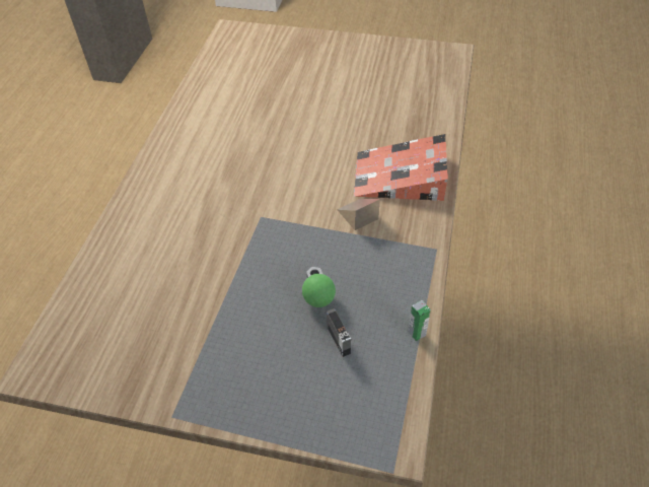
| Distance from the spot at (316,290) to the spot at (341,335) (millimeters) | 92 |
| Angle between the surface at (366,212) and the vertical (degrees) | 1 |
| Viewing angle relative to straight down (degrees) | 40 |
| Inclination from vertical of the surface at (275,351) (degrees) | 90 |
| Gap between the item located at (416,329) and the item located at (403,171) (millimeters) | 293 |
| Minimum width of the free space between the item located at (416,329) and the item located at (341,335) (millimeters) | 103 |
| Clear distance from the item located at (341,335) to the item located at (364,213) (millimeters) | 211 |
